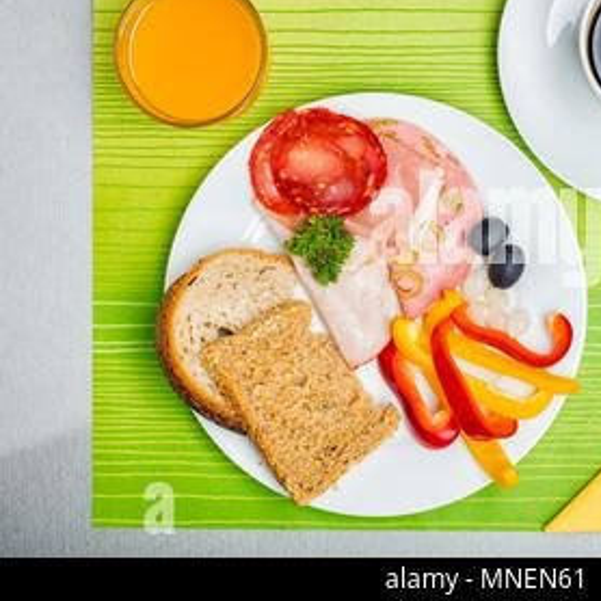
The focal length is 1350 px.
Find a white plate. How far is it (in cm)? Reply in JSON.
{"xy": [539, 292], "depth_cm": 76.5}
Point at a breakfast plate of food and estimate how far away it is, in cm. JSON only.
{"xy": [375, 305], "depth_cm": 75.8}
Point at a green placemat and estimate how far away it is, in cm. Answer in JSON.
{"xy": [457, 68], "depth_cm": 78.0}
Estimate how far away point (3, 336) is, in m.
0.79
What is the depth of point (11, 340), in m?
0.79
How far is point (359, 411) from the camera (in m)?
0.76
